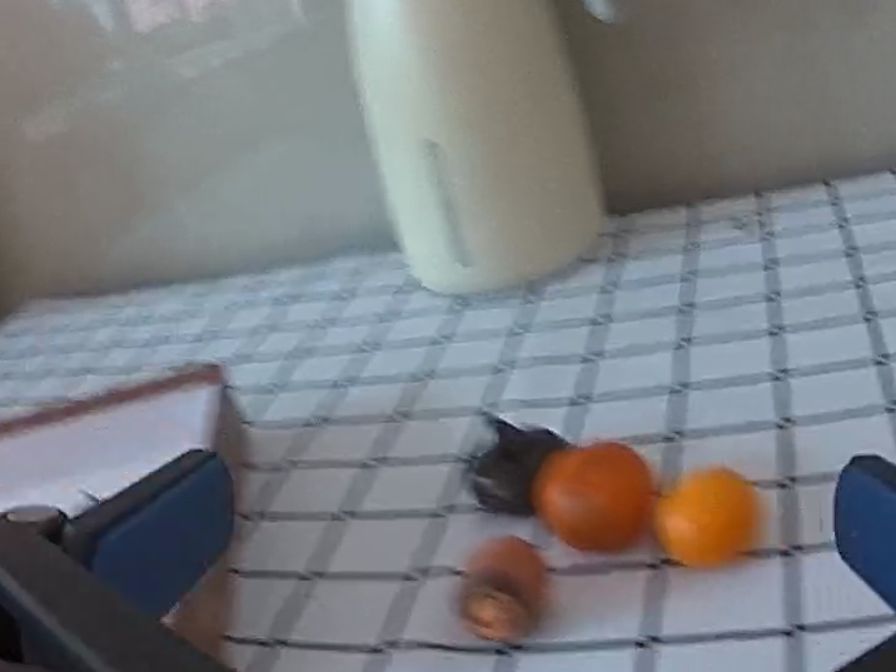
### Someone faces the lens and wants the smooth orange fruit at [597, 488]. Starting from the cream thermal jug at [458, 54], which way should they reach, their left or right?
left

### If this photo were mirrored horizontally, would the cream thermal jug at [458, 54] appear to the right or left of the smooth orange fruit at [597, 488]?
right

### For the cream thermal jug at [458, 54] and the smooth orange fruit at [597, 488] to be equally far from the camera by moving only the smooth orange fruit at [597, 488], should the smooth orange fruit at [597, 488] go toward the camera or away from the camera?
away from the camera

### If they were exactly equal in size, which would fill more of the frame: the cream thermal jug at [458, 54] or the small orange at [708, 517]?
the small orange

